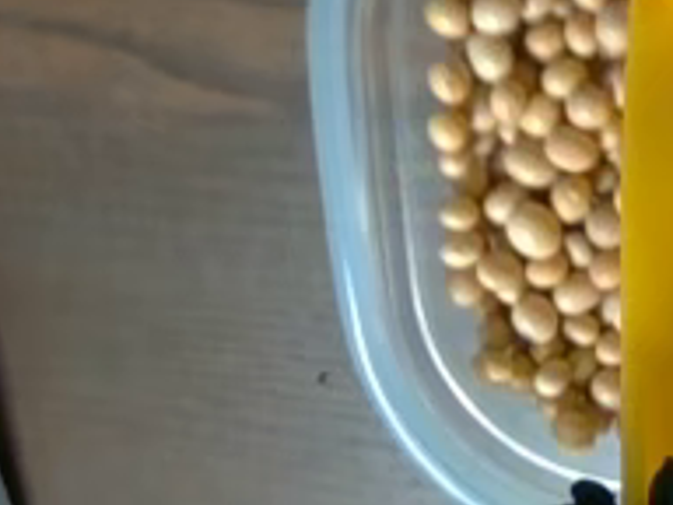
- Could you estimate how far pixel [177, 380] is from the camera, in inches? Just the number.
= 11.8
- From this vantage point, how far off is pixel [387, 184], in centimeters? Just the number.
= 16.6
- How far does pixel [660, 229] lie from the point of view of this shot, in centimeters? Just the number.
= 11.1
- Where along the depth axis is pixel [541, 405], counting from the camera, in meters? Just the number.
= 0.175
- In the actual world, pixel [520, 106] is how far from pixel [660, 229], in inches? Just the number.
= 2.1
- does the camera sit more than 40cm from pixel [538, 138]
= no
